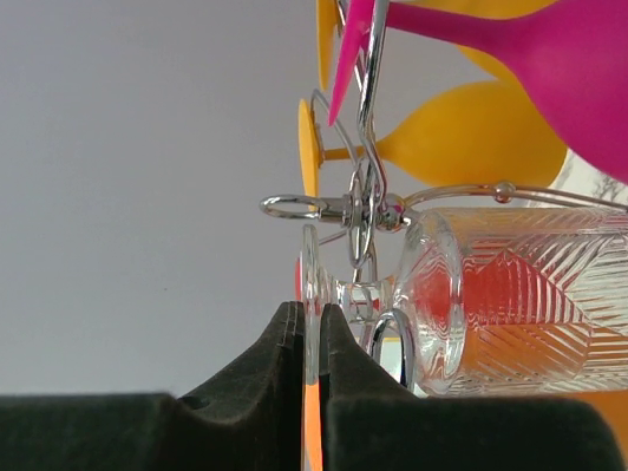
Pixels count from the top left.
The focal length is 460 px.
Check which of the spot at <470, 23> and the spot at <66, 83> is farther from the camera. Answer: The spot at <66, 83>.
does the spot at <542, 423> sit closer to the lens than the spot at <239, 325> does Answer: Yep.
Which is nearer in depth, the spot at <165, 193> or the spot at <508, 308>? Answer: The spot at <508, 308>.
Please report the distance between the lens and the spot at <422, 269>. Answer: 16.0cm.
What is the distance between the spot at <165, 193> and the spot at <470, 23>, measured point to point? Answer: 47.2cm.
